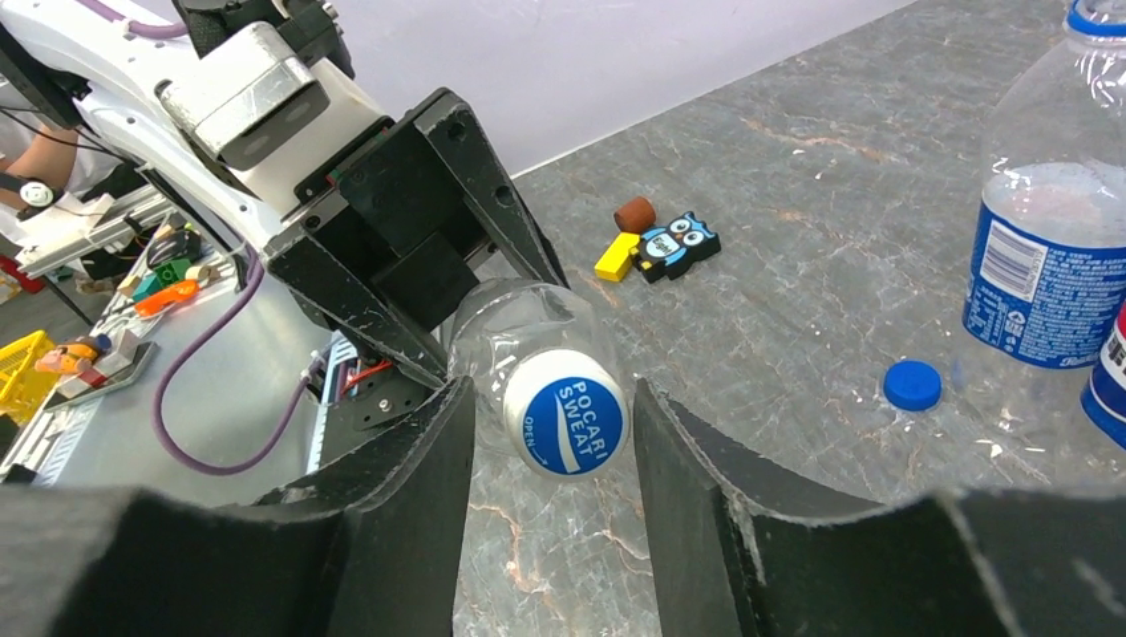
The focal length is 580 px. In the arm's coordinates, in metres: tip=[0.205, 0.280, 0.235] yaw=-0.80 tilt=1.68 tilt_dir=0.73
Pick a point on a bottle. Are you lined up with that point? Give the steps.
Bottle: pixel (529, 344)
Going straight down, the gripper lands at: (554, 384)
Gap right in the image ≈ -0.007 m
Gap up in the image ≈ 0.013 m
Image right, in the arm's axes = (cos(yaw), sin(yaw)) = (cos(-0.80), sin(-0.80)) = (0.697, -0.717)
Image up, in the arm's axes = (-sin(yaw), cos(yaw)) = (0.717, 0.697)
Move = gap right * image right + gap up * image up = -0.007 * (0.697, -0.717) + 0.013 * (0.717, 0.697) = (0.004, 0.014) m
Goal = tip + move = (0.205, 0.280) + (0.004, 0.014) = (0.209, 0.294) m
Distance to move = sqrt(0.004^2 + 0.014^2) = 0.015 m
Lined up (within 0.02 m)? 0.015 < 0.02, so yes
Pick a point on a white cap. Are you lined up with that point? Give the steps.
White cap: pixel (564, 398)
Going straight down, the gripper lands at: (554, 384)
Gap right in the image ≈ 0.005 m
Gap up in the image ≈ -0.011 m
Image right, in the arm's axes = (cos(yaw), sin(yaw)) = (cos(-0.80), sin(-0.80)) = (0.697, -0.717)
Image up, in the arm's axes = (-sin(yaw), cos(yaw)) = (0.717, 0.697)
Move = gap right * image right + gap up * image up = 0.005 * (0.697, -0.717) + (-0.011) * (0.717, 0.697) = (-0.004, -0.011) m
Goal = tip + move = (0.205, 0.280) + (-0.004, -0.011) = (0.201, 0.269) m
Distance to move = sqrt((-0.004)^2 + (-0.011)^2) = 0.012 m
Lined up (within 0.02 m)? 0.012 < 0.02, so yes
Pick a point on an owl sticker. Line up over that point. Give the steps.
Owl sticker: pixel (677, 244)
Going straight down, the gripper lands at: (554, 384)
Gap right in the image ≈ 0.037 m
Gap up in the image ≈ 0.302 m
Image right, in the arm's axes = (cos(yaw), sin(yaw)) = (cos(-0.80), sin(-0.80)) = (0.697, -0.717)
Image up, in the arm's axes = (-sin(yaw), cos(yaw)) = (0.717, 0.697)
Move = gap right * image right + gap up * image up = 0.037 * (0.697, -0.717) + 0.302 * (0.717, 0.697) = (0.242, 0.184) m
Goal = tip + move = (0.205, 0.280) + (0.242, 0.184) = (0.447, 0.464) m
Distance to move = sqrt(0.242^2 + 0.184^2) = 0.304 m
Already lined up (within 0.02 m)? 0.304 >= 0.02, so no
